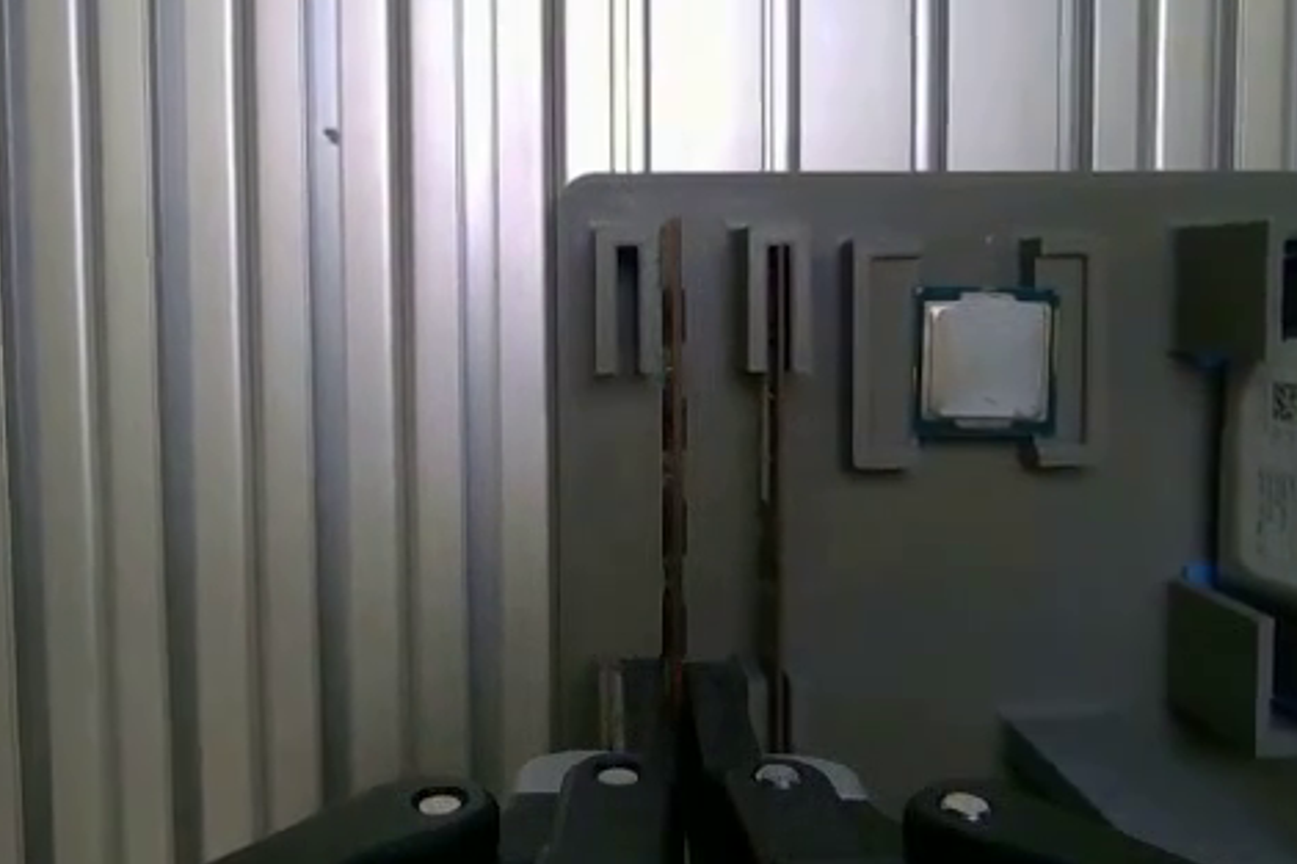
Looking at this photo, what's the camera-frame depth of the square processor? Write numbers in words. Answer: Eleven inches.
